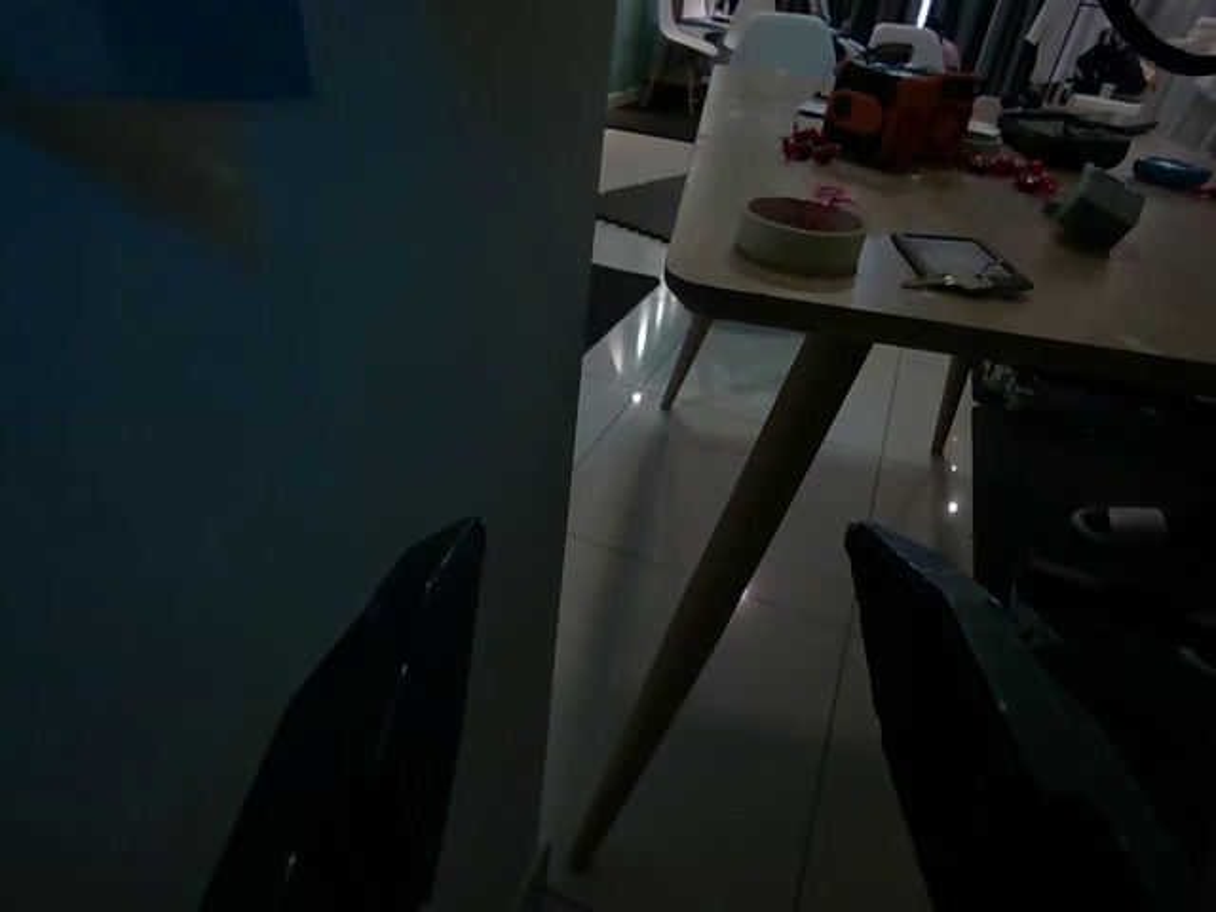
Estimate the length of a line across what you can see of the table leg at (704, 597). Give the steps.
Physical span ≈ 4.1 cm
Opposite edges: (688, 589), (732, 612)
Span in the image = sqrt((732 - 688)^2 + (612 - 589)^2) = 50 px
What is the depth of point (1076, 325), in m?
0.474
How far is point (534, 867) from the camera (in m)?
0.768
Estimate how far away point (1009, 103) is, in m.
1.060
